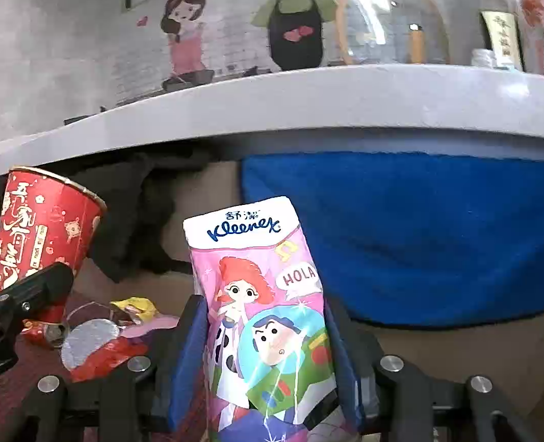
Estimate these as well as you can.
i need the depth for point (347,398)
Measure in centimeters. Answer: 7.3 cm
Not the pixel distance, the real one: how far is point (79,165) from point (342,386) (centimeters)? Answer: 49.5 cm
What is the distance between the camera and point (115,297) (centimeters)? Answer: 50.2 cm
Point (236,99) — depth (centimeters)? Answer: 27.7 cm
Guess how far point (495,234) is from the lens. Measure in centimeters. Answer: 23.1 cm
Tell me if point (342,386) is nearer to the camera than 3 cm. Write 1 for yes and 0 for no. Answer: 0
